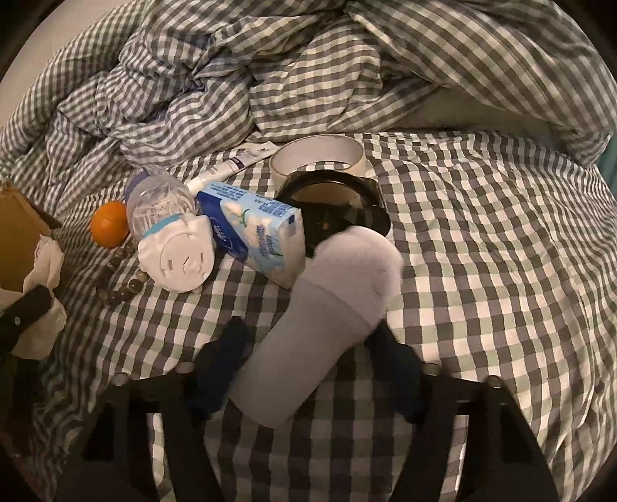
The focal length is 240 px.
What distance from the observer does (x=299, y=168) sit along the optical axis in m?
0.229

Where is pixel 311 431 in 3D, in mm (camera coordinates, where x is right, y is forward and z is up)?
(1, 90, -80)

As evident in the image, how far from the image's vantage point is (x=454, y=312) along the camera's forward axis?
0.116 m

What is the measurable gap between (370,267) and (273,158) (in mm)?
156

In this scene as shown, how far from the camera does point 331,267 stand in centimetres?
9.1

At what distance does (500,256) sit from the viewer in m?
0.133

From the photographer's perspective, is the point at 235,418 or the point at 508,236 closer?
the point at 235,418

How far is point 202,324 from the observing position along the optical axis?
136 millimetres

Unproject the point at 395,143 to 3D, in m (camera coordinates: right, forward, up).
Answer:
(0.096, 0.228, 0.127)

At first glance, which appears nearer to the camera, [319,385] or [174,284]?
[319,385]

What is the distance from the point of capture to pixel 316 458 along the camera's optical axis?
8.1 cm

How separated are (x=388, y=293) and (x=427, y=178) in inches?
5.61

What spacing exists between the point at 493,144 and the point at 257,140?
0.296 metres

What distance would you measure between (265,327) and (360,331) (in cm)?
6.3

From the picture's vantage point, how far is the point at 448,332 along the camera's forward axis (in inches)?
4.34

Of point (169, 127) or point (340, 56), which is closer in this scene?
point (340, 56)

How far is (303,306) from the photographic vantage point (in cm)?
9.3

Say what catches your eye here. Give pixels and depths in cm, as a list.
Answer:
- black tape roll (336,205): 13.3 cm
- pale grey sock (319,305): 9.0 cm
